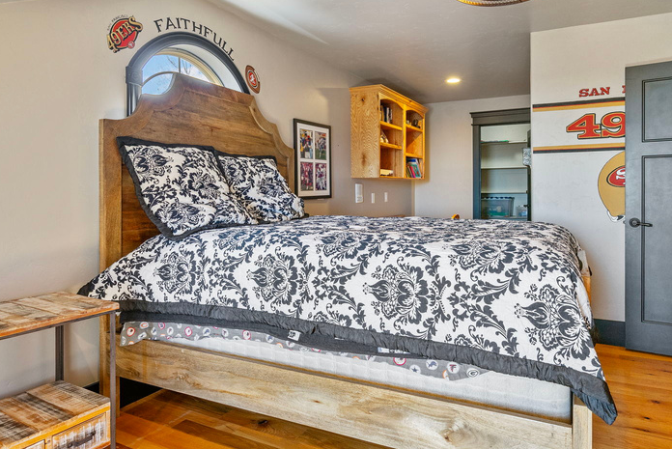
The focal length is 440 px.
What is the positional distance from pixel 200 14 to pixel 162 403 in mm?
2373

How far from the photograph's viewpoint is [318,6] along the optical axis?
9.64 feet

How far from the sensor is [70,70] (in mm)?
2168

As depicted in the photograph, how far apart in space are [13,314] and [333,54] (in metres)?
3.22

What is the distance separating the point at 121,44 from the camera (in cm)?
239

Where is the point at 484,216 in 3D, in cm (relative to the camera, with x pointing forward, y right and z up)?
(620, 212, 12)

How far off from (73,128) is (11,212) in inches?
19.1

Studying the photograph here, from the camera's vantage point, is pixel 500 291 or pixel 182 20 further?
pixel 182 20

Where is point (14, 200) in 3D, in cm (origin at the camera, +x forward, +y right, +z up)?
(199, -139, 11)

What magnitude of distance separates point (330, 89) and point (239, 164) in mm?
1859

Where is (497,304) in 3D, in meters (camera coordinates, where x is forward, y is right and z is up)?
(1.43, 0.53, -0.26)

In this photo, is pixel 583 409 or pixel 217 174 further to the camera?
pixel 217 174

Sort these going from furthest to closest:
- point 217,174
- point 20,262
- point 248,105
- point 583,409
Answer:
point 248,105 > point 217,174 > point 20,262 > point 583,409

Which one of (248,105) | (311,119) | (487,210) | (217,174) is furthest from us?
(487,210)

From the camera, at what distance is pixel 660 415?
2184mm

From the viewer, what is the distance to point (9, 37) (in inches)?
75.8

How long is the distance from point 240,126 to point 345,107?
1.75 meters

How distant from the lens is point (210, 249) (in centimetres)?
204

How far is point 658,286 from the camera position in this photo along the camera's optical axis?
3.04 metres

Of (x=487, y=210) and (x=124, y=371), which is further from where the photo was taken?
(x=487, y=210)

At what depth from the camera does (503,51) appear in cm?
389

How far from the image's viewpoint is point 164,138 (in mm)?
2581

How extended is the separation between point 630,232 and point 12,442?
11.9 ft
